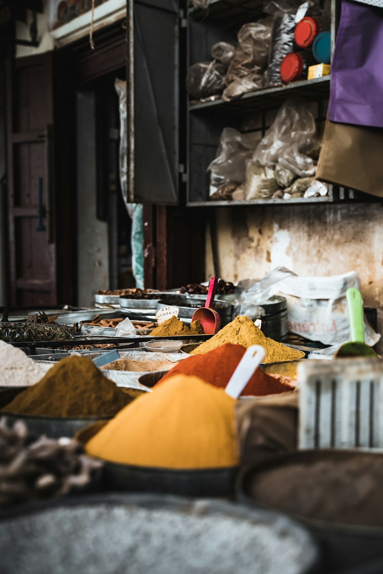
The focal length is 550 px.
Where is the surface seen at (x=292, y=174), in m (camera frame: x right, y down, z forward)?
(0.47, -0.52, 2.58)

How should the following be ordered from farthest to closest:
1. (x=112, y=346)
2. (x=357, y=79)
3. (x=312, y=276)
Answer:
(x=312, y=276), (x=357, y=79), (x=112, y=346)

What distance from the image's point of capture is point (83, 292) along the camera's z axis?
420cm

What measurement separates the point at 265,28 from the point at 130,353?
204 centimetres

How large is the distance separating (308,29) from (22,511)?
2.37 meters

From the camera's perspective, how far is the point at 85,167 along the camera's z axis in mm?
4188

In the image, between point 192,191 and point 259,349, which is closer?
point 259,349

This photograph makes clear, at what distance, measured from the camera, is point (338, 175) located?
7.07ft

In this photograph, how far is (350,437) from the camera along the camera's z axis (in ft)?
2.10

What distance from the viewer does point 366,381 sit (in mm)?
643

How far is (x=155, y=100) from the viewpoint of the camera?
299 cm

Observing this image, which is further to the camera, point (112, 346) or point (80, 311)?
point (80, 311)

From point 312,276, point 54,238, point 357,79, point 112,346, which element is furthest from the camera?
point 54,238

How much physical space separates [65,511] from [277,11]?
102 inches

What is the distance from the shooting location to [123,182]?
371 centimetres

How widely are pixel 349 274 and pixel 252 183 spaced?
2.62 ft

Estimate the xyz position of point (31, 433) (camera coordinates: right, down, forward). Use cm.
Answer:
(-19, 17, 66)

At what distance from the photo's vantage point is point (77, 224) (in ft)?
13.7

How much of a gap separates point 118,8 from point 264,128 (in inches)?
46.2

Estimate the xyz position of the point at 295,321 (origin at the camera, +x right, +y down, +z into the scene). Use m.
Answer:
(0.43, 0.14, 2.30)

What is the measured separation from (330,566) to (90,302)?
3.86m

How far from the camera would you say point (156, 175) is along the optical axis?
3006mm
